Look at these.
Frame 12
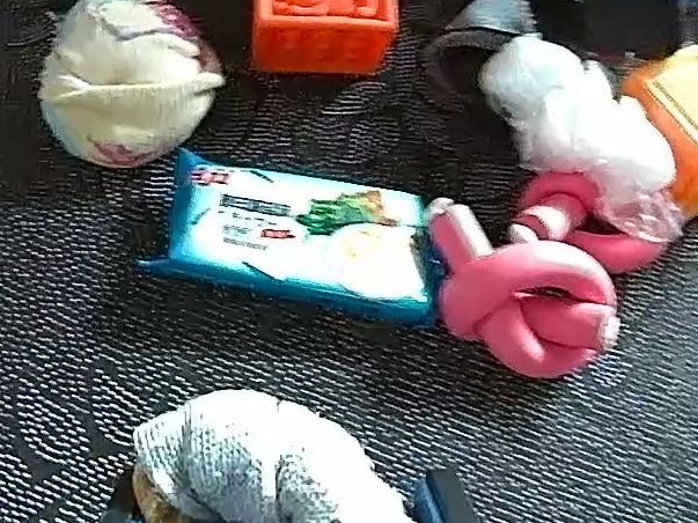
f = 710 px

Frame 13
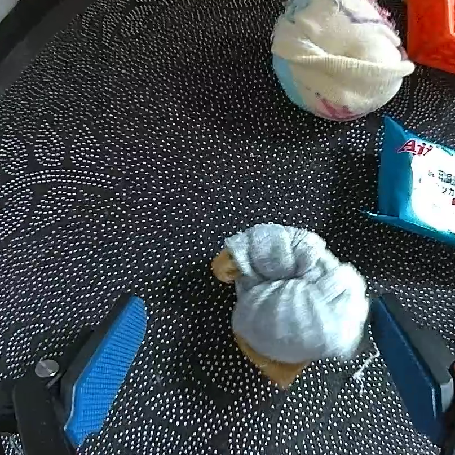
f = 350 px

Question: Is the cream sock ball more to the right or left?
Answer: right

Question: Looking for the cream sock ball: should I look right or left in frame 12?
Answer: left

